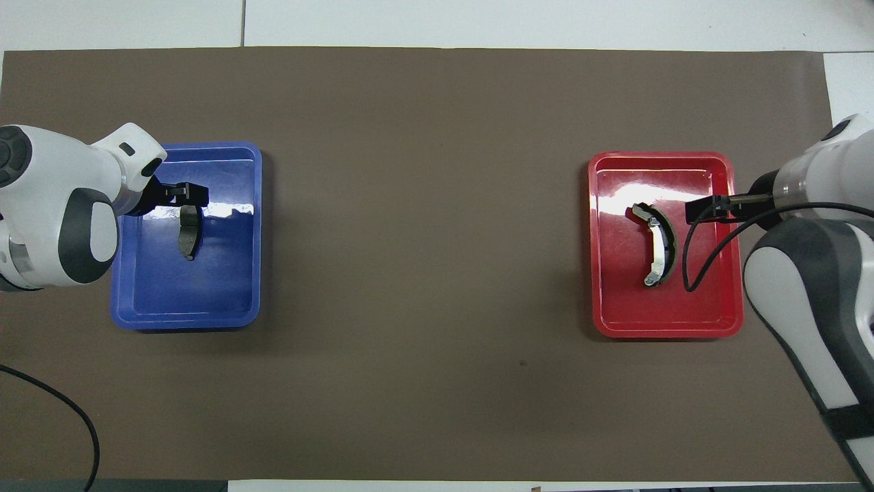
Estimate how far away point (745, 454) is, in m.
0.81
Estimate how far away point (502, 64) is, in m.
0.90
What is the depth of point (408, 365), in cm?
83.7
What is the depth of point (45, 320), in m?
0.84
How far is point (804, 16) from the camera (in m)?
0.91
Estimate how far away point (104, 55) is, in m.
0.91
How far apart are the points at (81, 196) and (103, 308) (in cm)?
42.1
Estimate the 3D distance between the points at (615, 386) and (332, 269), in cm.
55.0
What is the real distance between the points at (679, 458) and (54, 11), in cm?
144.4
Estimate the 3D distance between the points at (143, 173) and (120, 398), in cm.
44.9
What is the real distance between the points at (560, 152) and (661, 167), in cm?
18.8
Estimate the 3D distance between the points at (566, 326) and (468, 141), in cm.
38.6
